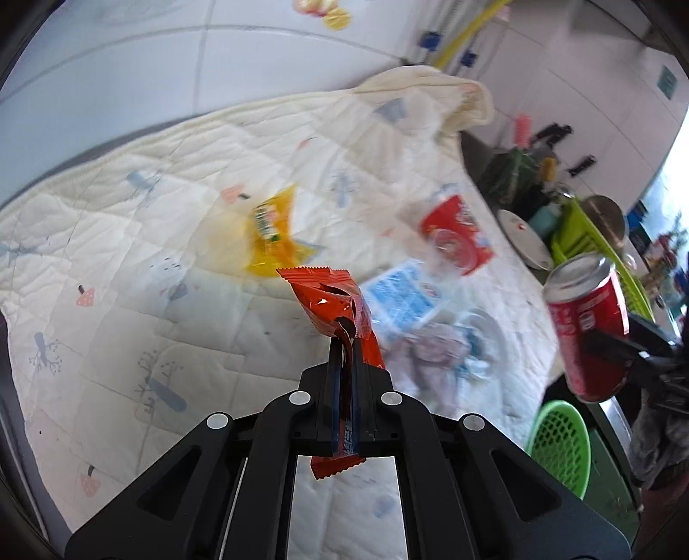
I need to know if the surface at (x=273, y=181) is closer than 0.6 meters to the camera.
yes
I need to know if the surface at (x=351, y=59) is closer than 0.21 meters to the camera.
no
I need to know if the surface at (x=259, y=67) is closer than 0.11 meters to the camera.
no
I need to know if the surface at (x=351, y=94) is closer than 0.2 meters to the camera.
no
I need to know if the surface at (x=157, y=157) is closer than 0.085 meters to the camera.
no
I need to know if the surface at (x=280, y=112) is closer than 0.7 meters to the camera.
yes
